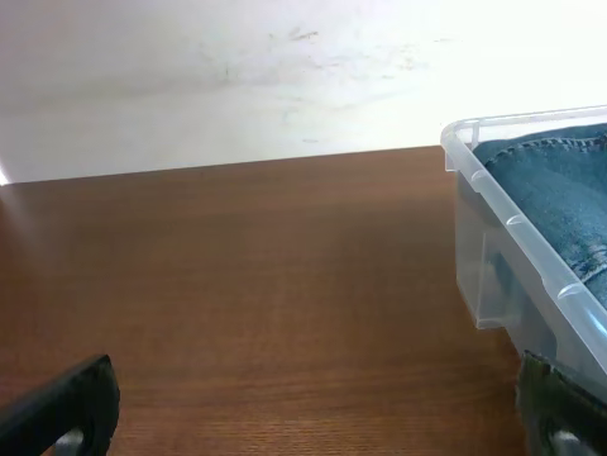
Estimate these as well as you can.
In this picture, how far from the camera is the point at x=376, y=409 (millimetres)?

Roughly 269 millimetres.

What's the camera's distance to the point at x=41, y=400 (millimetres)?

Roughly 73 millimetres from the viewpoint.

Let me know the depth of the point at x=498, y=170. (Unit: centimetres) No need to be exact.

Looks like 25 centimetres.

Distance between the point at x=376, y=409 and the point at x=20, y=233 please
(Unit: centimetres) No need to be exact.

Straight line: 51 centimetres.

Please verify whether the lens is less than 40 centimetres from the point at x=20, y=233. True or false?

false

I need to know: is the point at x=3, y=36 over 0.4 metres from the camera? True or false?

true

